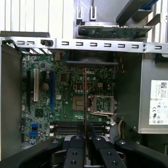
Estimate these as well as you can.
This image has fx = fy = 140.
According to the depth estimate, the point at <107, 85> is 38 cm from the camera.
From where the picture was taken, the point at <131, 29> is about 32 cm away.
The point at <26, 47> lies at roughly 21 cm from the camera.
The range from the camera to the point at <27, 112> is 37 cm.
